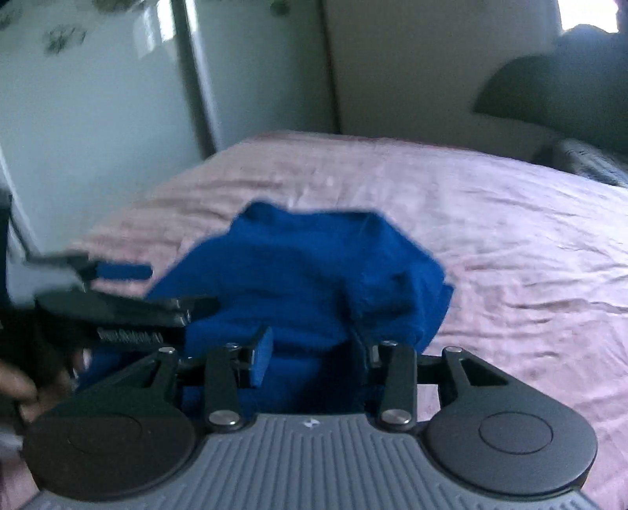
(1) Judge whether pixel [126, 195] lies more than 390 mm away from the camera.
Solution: Yes
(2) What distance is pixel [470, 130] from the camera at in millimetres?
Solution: 1140
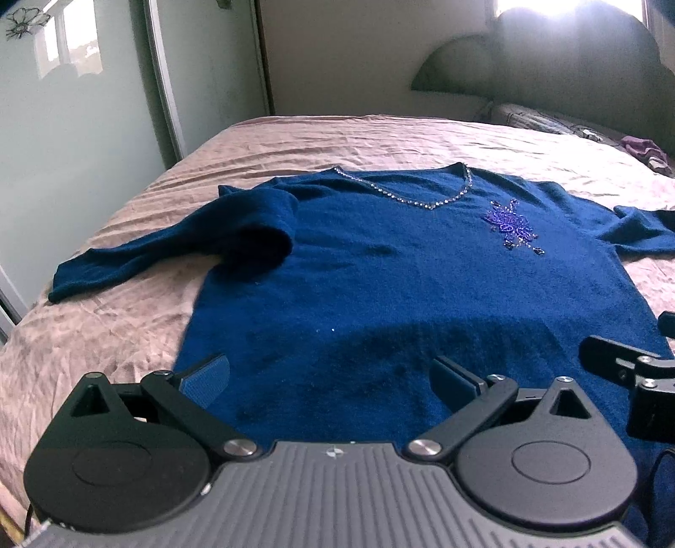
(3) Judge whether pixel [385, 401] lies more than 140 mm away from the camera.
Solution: Yes
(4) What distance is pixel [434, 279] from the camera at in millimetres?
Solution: 252
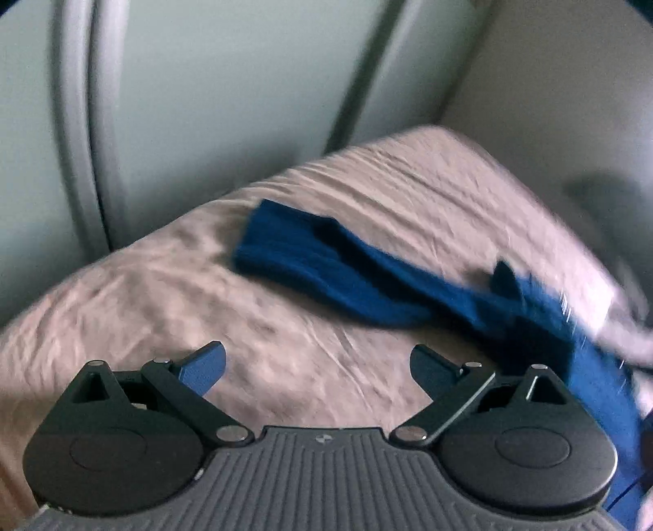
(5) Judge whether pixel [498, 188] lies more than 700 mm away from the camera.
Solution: No
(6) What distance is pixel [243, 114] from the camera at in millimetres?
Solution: 567
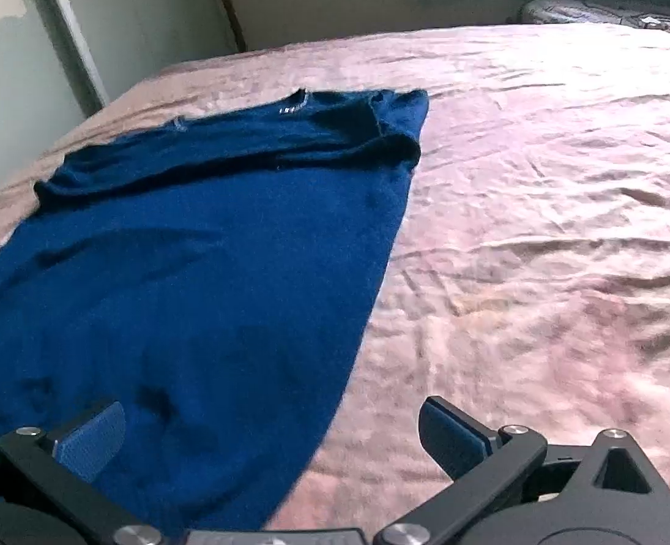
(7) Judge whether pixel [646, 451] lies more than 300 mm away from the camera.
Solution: No
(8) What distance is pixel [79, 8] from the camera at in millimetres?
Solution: 1026
